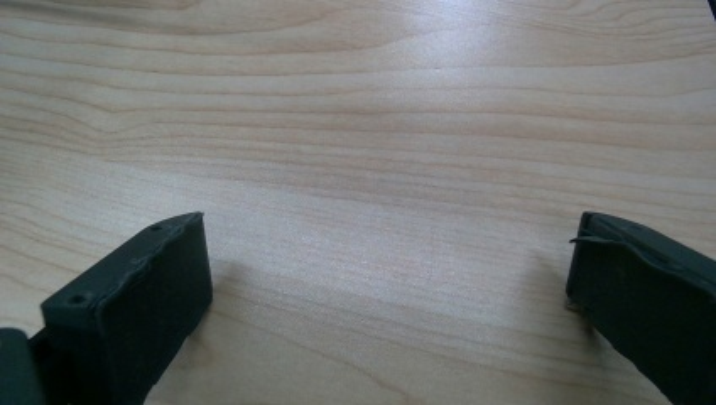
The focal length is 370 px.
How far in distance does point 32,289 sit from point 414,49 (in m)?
0.141

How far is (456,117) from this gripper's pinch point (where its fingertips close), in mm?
45

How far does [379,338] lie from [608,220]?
5.9 centimetres

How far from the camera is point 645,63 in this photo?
136mm

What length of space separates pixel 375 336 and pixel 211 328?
4.2 centimetres

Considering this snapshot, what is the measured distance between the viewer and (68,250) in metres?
0.103

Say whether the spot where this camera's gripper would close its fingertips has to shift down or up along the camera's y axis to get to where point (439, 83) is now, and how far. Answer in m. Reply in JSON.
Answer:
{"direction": "up", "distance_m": 0.049}

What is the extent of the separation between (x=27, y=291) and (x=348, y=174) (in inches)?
3.67

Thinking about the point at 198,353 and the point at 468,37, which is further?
the point at 468,37

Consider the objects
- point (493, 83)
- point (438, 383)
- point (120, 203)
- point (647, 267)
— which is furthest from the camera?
point (493, 83)

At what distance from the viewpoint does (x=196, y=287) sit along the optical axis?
7.8 cm

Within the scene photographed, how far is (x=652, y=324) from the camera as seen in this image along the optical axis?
0.215 ft

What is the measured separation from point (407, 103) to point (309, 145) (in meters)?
0.037

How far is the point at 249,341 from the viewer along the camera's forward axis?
0.301ft

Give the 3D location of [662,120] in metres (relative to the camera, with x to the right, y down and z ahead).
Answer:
(0.103, -0.028, 0.123)

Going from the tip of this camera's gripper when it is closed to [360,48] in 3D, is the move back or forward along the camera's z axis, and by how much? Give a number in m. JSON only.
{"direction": "forward", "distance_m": 0.026}

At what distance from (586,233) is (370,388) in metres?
0.061

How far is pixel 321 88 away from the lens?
130mm

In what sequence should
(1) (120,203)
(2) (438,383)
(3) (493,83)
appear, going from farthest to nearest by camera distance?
(3) (493,83) > (1) (120,203) > (2) (438,383)

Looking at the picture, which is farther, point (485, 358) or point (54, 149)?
point (54, 149)

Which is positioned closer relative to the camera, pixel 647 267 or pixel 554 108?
pixel 647 267

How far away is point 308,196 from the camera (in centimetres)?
11.1

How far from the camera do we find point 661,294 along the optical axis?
0.063 meters

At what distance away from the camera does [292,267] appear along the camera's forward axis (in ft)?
0.331

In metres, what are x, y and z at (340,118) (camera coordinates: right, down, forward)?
(-0.006, -0.028, 0.124)

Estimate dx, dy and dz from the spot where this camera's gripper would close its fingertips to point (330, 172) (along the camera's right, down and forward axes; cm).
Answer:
(-1.7, -1.6, 0.2)

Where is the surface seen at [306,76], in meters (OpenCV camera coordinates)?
(-0.018, -0.045, 0.132)
